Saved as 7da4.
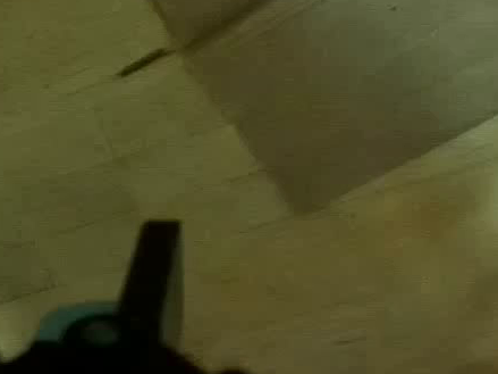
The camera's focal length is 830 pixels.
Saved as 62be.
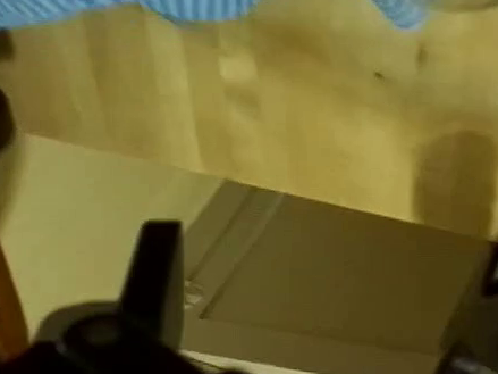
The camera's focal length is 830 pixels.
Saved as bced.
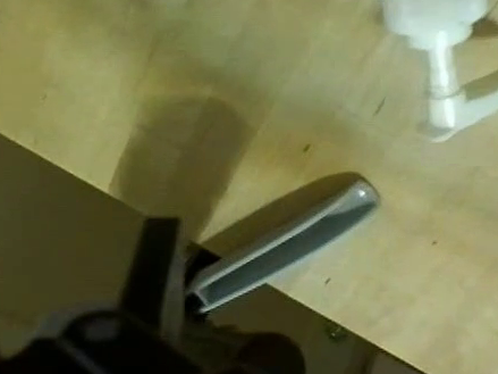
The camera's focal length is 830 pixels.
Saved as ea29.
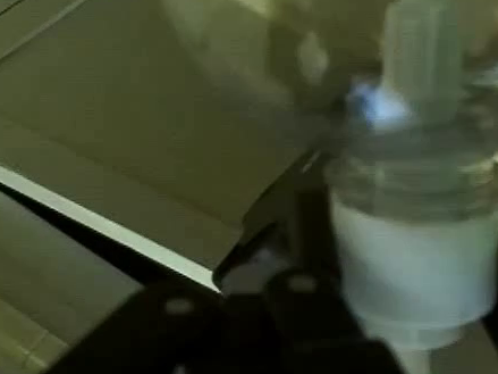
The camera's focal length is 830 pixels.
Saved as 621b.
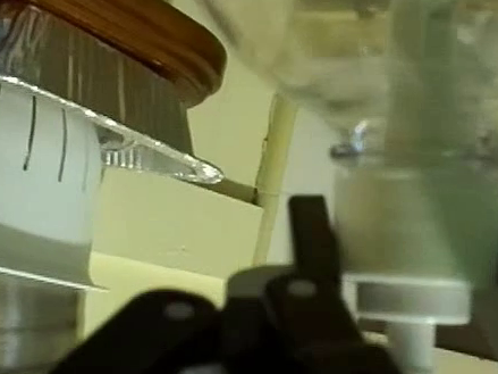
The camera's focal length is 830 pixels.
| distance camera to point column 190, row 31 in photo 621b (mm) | 588 |
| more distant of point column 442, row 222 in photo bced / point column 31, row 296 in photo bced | point column 31, row 296 in photo bced |
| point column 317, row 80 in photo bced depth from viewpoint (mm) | 317 |
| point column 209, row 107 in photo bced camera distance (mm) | 338 |
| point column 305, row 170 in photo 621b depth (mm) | 989 |
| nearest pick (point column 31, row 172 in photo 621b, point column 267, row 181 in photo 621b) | point column 31, row 172 in photo 621b |
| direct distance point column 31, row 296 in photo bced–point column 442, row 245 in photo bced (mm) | 472 |
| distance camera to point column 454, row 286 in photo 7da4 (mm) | 345 |
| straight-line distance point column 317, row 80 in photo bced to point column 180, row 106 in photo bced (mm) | 61 |
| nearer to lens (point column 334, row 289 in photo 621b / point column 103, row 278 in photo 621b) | point column 334, row 289 in photo 621b |
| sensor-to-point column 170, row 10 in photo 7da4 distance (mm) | 294 |
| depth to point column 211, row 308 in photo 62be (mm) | 974 |
